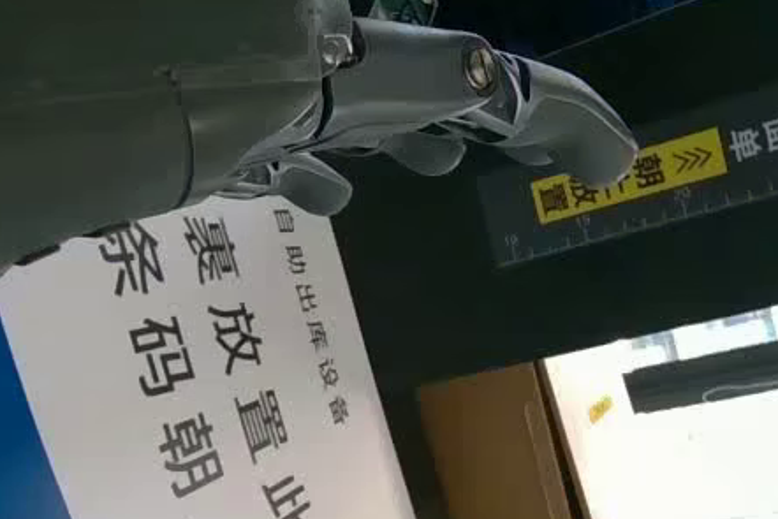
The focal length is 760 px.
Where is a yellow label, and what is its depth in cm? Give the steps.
Pixel: (680, 160)
Edge pixels: (535, 202), (721, 150)
Apparent size = sqrt((721 - 535)^2 + (202 - 150)^2) = 193 px
Real size ≈ 8.9 cm
Depth = focal length * real size / apparent size = 760 * 8.9 / 193 = 35.0 cm
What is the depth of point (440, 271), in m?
0.405
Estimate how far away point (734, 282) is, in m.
0.352
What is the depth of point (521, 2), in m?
1.057
